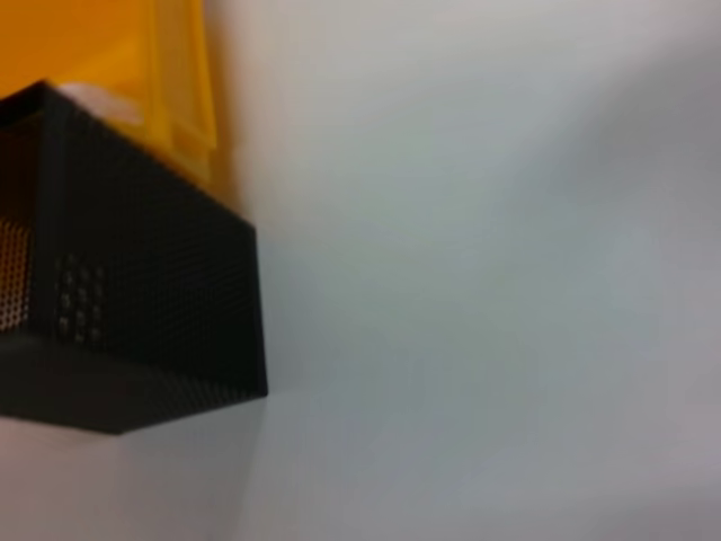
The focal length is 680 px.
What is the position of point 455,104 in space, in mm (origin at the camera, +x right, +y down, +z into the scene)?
(39, -64, 262)

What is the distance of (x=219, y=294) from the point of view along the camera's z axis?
0.238 meters

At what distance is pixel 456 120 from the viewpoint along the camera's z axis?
25.9 centimetres

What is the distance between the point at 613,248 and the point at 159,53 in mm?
173

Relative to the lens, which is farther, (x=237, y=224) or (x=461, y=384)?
(x=237, y=224)

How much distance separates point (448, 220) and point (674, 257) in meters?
0.074

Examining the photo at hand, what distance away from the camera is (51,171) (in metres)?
0.178

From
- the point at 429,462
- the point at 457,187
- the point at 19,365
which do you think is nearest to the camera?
the point at 19,365

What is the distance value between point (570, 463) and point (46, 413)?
0.543 feet

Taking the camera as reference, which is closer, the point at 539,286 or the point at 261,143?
the point at 539,286

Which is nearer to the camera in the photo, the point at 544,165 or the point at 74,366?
the point at 74,366

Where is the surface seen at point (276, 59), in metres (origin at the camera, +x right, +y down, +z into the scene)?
(-0.034, -0.096, 0.310)

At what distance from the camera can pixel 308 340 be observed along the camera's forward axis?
0.255 m

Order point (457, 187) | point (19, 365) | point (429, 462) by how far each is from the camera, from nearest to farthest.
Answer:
point (19, 365), point (429, 462), point (457, 187)

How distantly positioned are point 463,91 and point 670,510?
0.159m

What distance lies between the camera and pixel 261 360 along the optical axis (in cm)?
25.5

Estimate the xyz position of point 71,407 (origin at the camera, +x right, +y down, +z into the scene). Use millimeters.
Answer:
(-91, 44, 225)

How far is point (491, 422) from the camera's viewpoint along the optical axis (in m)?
0.217

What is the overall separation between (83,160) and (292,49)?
14.4 cm

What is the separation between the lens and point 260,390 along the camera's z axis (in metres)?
0.250

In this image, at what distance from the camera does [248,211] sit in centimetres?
28.7

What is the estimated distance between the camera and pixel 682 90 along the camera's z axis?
0.227 metres

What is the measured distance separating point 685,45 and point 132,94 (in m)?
0.235
